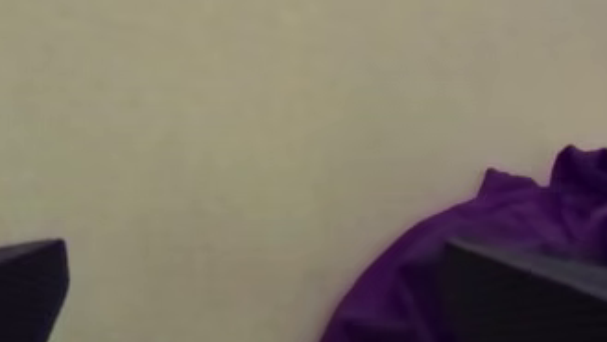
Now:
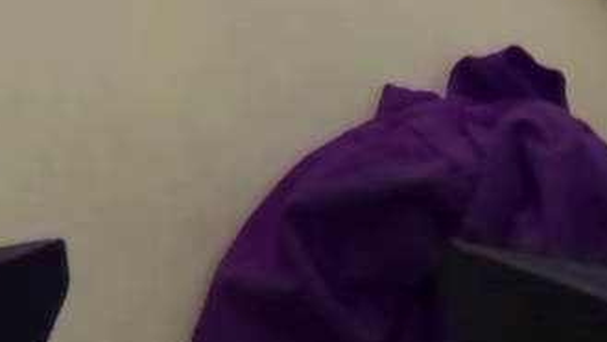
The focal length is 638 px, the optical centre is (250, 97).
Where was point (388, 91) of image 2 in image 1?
[490, 174]
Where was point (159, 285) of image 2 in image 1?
[282, 320]
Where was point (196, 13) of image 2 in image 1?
[331, 89]
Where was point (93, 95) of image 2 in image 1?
[239, 149]
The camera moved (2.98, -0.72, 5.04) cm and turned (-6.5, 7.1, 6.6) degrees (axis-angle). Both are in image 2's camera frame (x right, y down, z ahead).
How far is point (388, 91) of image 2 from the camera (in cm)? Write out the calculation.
Same point in image 1: (490, 174)
Lens distortion: too large to triangulate
Depth by eye ≈ 39.2 cm
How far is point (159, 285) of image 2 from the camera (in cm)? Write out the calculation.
Same point in image 1: (282, 320)
Lens distortion: too large to triangulate
Depth by eye ≈ 29.0 cm
